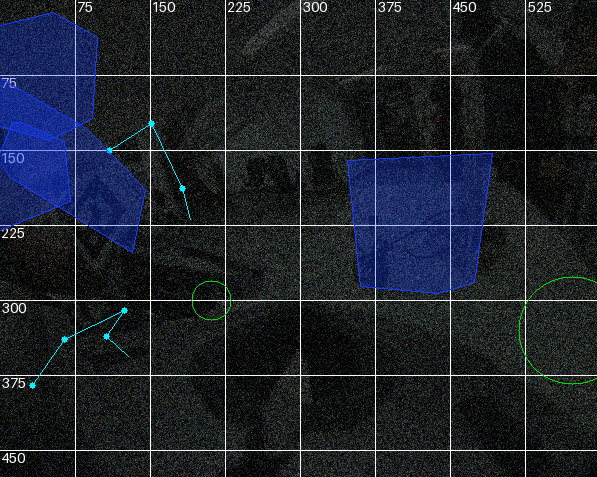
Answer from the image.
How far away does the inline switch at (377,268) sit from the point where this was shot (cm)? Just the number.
25
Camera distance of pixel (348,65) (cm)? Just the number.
251
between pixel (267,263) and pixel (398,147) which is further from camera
pixel (398,147)
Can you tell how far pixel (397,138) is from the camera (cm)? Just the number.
333
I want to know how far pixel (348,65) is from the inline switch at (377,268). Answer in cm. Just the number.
446
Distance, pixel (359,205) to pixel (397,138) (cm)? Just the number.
415
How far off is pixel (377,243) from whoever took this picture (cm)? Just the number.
31
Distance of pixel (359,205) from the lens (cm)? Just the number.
56
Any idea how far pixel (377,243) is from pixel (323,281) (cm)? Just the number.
13
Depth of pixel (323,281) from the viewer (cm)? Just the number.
29
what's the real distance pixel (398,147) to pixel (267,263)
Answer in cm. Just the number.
399
